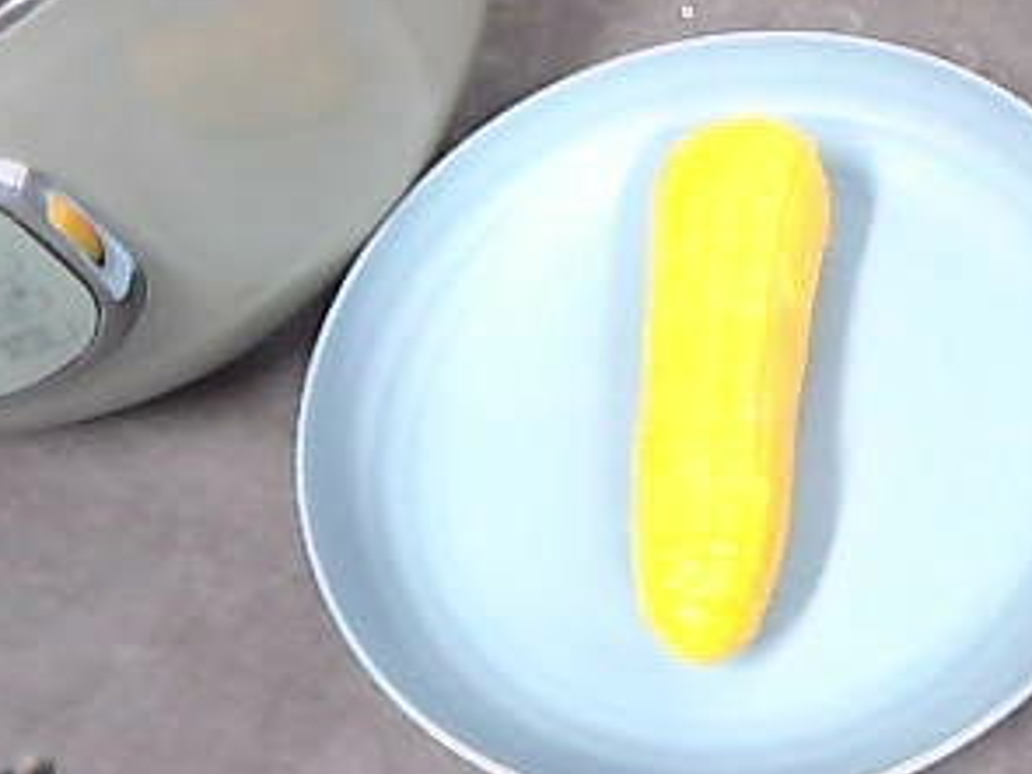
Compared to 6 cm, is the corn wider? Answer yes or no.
No

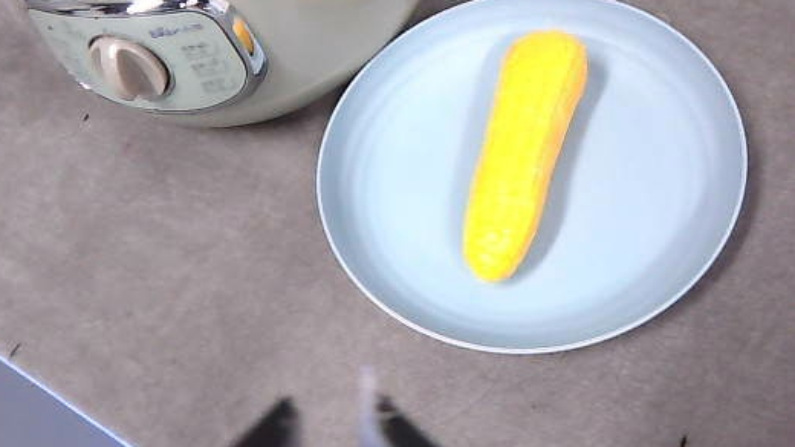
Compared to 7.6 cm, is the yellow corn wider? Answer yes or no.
No

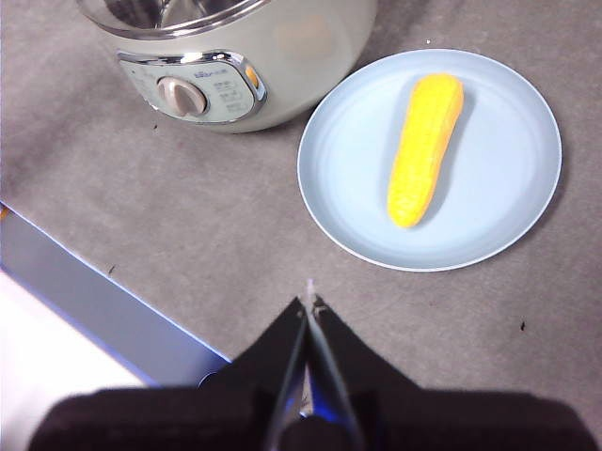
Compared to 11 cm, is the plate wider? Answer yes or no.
Yes

